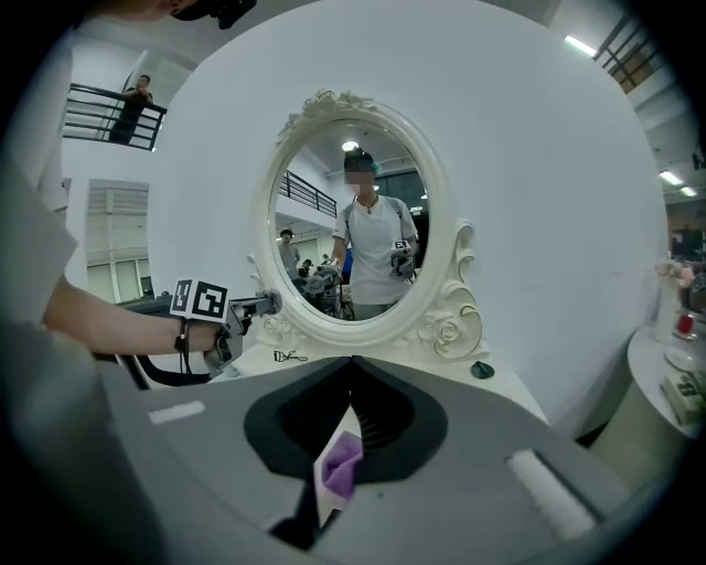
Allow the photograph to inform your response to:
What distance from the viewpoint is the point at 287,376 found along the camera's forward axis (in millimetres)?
74

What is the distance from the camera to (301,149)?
0.415 metres

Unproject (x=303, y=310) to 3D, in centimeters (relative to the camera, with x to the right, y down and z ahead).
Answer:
(-14.3, 9.0, 46.3)

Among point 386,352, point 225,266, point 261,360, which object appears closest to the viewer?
point 386,352

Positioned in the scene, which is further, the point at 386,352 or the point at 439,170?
the point at 386,352

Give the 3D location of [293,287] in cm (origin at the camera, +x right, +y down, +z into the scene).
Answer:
(-18.4, 2.5, 49.6)

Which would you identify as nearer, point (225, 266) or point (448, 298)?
point (448, 298)

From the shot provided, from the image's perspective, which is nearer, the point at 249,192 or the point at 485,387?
the point at 485,387

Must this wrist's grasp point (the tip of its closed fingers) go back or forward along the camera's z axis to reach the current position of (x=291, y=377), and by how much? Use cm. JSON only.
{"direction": "back", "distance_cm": 3.3}

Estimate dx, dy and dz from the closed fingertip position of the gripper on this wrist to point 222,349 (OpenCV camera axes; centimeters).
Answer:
(-23.0, 7.3, 13.5)

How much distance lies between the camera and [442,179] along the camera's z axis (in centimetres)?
29.1

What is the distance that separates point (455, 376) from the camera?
308 millimetres

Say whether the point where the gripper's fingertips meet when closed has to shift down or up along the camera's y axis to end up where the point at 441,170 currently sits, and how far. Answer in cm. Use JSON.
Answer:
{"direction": "up", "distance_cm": 28.0}

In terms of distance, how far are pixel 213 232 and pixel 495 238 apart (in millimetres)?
859

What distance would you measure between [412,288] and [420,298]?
0.031 metres

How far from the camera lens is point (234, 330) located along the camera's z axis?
0.243m

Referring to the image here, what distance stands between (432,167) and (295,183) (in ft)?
14.478

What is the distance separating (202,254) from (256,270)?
0.327 m

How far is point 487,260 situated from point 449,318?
15.1 cm

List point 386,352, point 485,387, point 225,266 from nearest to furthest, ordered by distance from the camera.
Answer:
point 485,387 < point 386,352 < point 225,266

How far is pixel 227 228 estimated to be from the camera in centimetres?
47.9

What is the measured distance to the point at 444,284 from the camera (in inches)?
12.94

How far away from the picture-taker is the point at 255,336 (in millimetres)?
526

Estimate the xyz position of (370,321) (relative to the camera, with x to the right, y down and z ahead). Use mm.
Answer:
(42, 110, 423)

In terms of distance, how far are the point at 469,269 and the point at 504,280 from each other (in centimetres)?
9.3

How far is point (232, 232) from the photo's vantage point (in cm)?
47.5

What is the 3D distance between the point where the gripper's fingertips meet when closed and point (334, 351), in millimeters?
355
